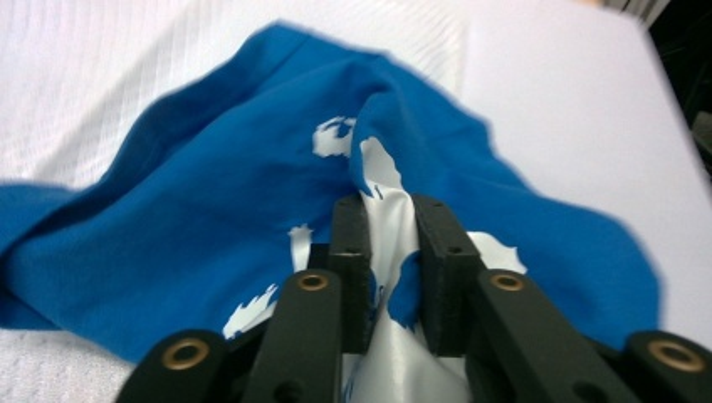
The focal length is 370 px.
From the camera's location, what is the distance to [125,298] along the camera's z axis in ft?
0.300

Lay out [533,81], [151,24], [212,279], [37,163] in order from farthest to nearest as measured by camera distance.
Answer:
[533,81] → [151,24] → [37,163] → [212,279]

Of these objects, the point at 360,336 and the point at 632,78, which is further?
the point at 632,78

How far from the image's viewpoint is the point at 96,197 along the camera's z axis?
0.106 m

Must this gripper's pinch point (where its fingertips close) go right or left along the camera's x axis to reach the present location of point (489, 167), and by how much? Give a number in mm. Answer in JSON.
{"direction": "right", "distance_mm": 51}

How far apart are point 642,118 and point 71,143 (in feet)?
0.922

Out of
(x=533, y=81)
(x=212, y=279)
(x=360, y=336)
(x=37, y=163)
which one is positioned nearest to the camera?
(x=360, y=336)

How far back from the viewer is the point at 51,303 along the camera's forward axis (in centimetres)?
8.6

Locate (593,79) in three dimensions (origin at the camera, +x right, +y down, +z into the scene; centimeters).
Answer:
(14.3, -7.3, 21.8)

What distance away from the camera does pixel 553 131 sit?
0.613 ft

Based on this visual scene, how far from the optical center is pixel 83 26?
0.573ft

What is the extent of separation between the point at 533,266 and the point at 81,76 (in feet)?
0.642

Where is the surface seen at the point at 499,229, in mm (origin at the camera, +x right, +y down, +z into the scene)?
(51, 10, 128)

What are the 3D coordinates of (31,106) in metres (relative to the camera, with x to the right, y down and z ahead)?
(-0.130, -0.038, 0.145)

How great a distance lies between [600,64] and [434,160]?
0.161 metres

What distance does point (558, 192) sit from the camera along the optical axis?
6.49 inches

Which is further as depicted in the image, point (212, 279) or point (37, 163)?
point (37, 163)

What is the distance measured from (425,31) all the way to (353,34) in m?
0.046

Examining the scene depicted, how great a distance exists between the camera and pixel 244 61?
0.162 m

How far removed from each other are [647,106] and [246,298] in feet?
0.805

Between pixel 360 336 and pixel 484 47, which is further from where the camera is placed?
pixel 484 47

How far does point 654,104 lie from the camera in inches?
8.44

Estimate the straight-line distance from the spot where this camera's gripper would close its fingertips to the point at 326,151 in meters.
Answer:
0.030

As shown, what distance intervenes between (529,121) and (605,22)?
14.3cm

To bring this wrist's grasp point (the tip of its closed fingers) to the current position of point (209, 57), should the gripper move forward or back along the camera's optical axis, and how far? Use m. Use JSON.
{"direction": "forward", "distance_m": 0.063}

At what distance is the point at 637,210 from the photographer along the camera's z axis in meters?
0.167

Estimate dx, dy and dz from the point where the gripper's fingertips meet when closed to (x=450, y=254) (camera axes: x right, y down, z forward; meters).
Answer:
(0.010, 0.004, -0.040)
